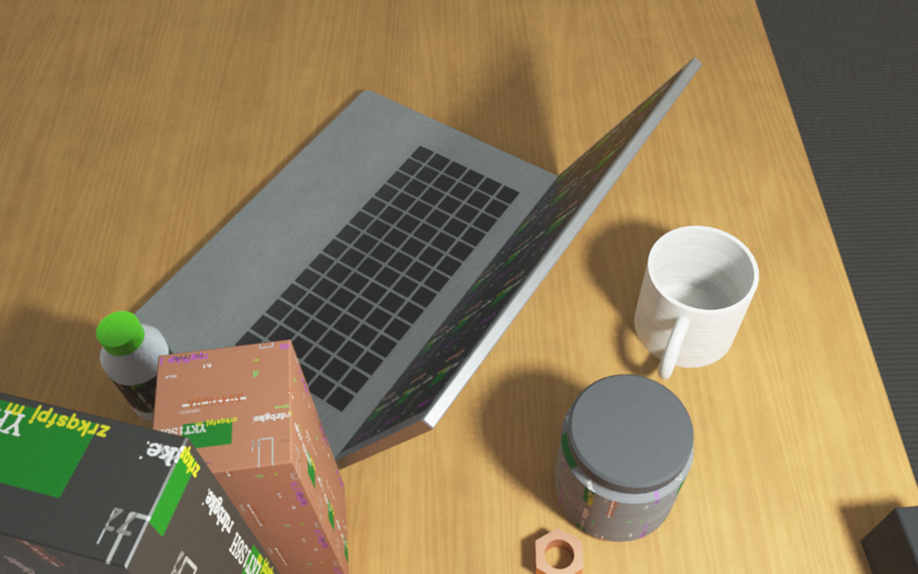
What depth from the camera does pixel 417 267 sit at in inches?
29.35

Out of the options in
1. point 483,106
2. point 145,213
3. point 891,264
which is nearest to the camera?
point 145,213

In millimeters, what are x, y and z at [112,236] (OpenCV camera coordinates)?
(-317, -46, 793)

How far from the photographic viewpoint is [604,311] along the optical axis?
2.392 ft

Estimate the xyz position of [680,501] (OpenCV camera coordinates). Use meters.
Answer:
(0.162, 0.157, 0.633)

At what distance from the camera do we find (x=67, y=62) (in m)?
0.933

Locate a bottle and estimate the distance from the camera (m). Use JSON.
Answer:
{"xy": [132, 358], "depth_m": 0.621}

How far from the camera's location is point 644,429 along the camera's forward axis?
0.558 m

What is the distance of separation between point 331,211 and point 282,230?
0.047 m

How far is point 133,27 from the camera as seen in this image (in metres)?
0.963

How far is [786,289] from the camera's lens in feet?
2.413

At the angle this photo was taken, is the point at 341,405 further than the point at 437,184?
No

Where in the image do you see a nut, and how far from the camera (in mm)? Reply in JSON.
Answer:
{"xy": [561, 542], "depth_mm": 608}

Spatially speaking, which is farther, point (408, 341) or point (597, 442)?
point (408, 341)

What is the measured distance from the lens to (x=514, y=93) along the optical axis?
0.883 meters

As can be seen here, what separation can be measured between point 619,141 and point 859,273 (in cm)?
144.6

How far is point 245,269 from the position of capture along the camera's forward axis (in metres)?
0.752

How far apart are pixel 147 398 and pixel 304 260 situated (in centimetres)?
17.8

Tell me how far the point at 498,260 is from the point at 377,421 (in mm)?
174
